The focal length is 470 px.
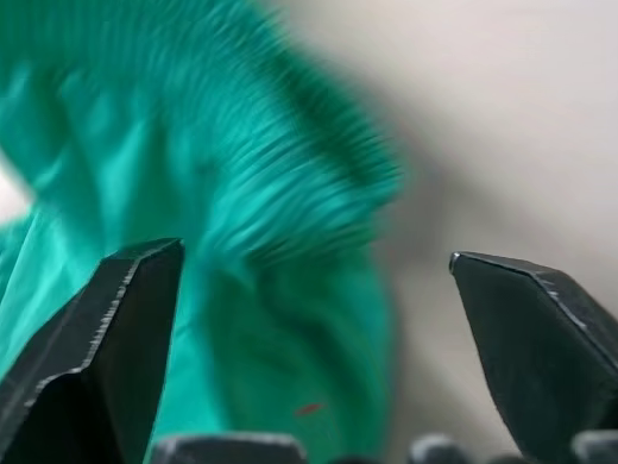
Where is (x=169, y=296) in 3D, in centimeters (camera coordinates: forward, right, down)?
(8.8, -2.6, 1.2)

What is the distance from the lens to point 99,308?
2.50 inches

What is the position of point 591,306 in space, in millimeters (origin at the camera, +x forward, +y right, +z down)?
(70, 41, 11)

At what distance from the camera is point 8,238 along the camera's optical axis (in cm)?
26.3

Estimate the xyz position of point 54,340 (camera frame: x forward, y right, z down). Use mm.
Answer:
(59, -33, 14)

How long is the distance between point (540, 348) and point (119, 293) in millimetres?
64

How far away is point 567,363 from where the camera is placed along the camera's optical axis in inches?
2.67

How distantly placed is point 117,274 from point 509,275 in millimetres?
64

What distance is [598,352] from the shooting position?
0.063 metres

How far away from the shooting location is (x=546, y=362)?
0.072 m

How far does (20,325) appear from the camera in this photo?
232 millimetres

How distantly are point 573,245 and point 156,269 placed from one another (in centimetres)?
10.0

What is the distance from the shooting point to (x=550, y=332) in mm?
71

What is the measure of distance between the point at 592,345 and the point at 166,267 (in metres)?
0.068

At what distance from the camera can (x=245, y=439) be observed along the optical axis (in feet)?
0.183

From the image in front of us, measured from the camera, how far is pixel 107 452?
62 mm

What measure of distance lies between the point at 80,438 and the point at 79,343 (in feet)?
0.041
